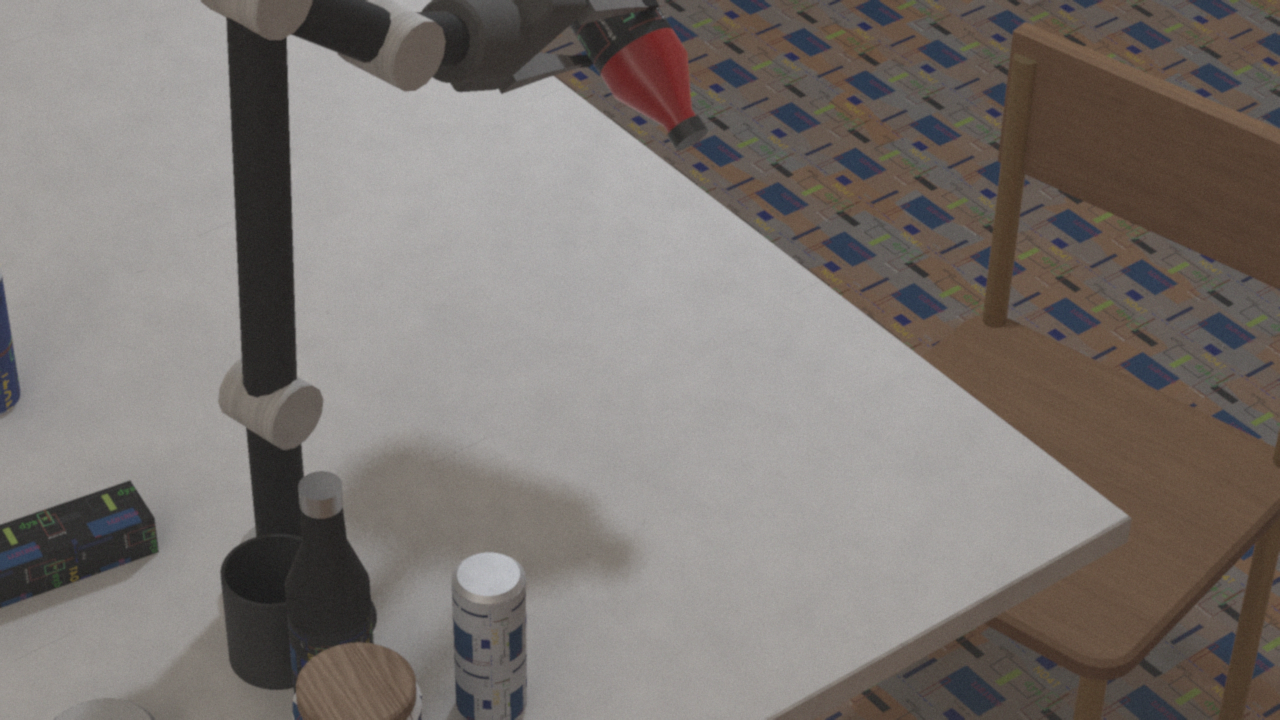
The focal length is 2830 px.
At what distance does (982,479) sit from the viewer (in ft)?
7.568

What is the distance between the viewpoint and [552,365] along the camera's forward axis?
2.411 meters

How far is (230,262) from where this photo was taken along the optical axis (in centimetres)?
251.5

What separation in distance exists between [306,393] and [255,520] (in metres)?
0.136

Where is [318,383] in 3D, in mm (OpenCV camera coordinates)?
(-272, 20, 2387)

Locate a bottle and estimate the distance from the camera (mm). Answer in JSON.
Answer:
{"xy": [325, 577], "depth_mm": 1968}

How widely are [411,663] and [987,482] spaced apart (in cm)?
50.4

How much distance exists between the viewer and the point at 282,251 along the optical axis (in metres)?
1.992

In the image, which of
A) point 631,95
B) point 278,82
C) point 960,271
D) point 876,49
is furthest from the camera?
point 876,49

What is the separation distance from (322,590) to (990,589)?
0.549 metres

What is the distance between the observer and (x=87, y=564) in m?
2.190

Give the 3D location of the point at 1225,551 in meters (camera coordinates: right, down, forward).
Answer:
(0.613, 0.201, 2.959)

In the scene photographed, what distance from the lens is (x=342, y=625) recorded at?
6.523 feet

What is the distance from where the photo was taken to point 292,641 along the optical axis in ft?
6.611

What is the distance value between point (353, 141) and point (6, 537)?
0.634m

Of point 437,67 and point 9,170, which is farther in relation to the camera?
point 9,170

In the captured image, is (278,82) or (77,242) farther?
(77,242)

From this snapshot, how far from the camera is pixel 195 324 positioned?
2.446 metres
